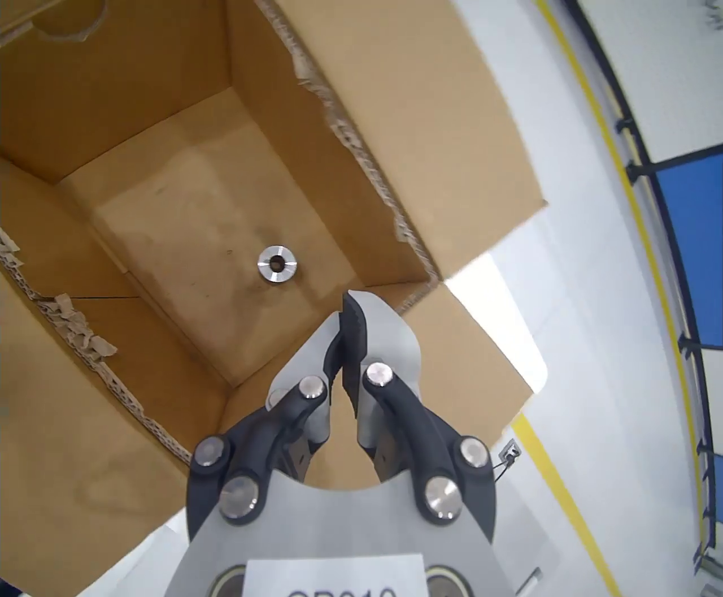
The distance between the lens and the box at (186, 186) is 29.8 centimetres.
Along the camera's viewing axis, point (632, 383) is 174.4 centimetres out.
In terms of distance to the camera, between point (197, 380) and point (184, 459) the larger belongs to point (197, 380).
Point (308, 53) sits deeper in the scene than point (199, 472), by 12.5 centimetres.
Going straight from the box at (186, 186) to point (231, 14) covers 16.9 centimetres.
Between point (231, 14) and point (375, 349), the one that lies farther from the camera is point (231, 14).
